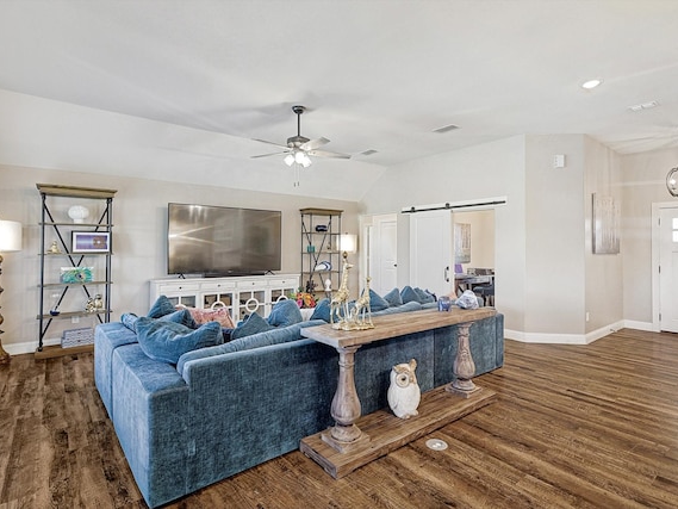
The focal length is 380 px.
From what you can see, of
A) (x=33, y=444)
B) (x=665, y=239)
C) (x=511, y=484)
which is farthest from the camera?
(x=665, y=239)

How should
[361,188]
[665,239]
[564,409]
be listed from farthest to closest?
[361,188] → [665,239] → [564,409]

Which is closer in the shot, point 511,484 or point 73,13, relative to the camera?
point 511,484

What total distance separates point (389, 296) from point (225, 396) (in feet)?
6.72

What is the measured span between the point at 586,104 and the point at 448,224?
2.59m

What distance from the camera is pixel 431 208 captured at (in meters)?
6.56

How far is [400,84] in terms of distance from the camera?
12.2 ft

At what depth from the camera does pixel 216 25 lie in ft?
9.04

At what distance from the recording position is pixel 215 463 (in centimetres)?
214

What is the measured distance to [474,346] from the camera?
386 cm

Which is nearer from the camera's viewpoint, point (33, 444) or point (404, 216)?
point (33, 444)

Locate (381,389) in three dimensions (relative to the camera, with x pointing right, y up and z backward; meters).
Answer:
(0.33, -1.04, -2.92)

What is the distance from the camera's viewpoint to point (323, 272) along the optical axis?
7.74 metres

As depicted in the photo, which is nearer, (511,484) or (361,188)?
(511,484)

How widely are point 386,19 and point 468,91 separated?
155cm

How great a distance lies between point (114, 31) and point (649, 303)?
308 inches

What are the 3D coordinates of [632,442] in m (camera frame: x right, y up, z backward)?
(2.00, -1.28, -2.54)

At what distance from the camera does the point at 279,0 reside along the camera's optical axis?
2.48 metres

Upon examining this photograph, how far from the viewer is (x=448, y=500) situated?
2.00 meters

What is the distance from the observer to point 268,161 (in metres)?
6.39

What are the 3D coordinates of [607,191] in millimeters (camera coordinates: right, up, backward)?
(4136, 973, -5765)

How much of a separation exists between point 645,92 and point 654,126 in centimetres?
144

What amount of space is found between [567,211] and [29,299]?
724 centimetres
